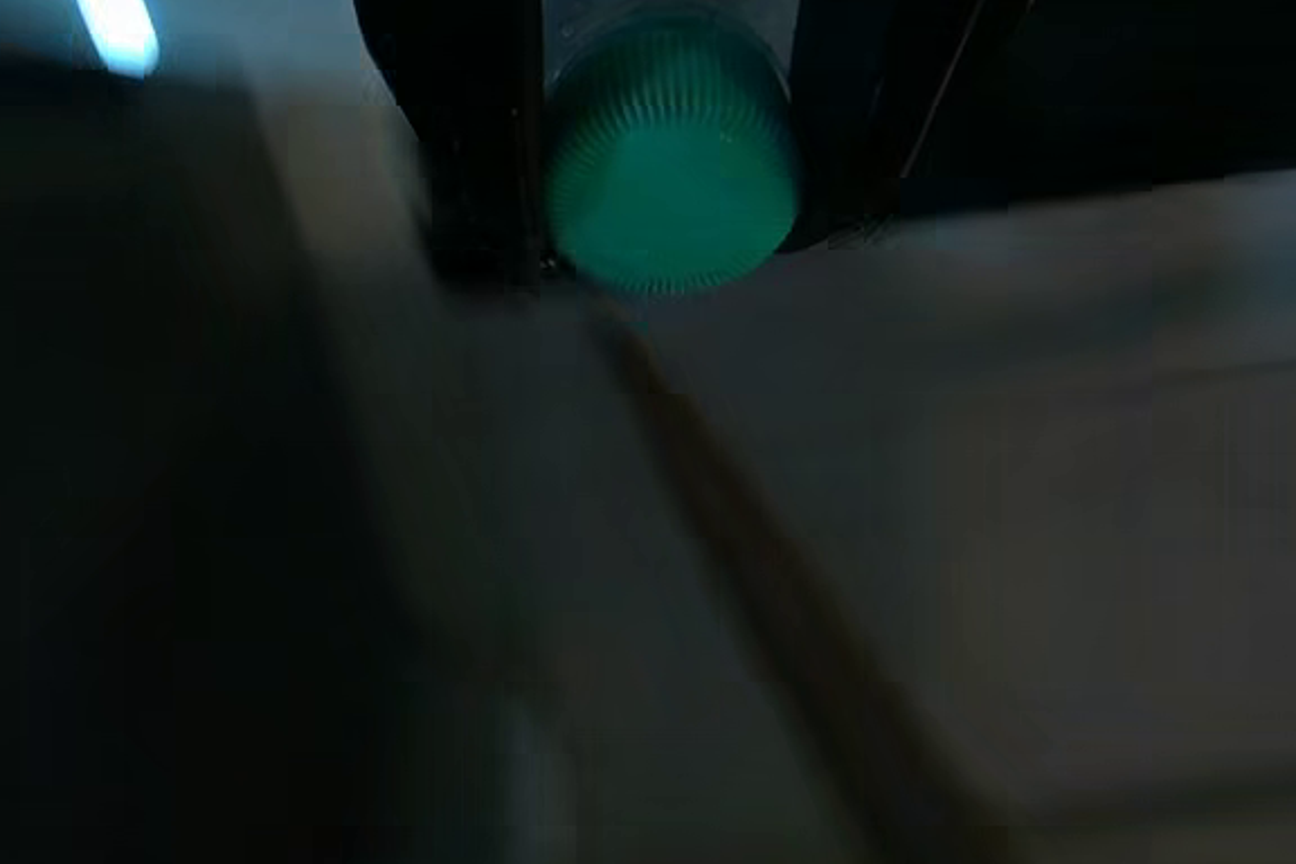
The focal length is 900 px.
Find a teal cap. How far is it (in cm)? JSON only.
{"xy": [671, 156], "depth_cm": 8.3}
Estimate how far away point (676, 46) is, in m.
0.085
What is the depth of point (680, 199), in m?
0.086
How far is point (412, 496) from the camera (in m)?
0.842
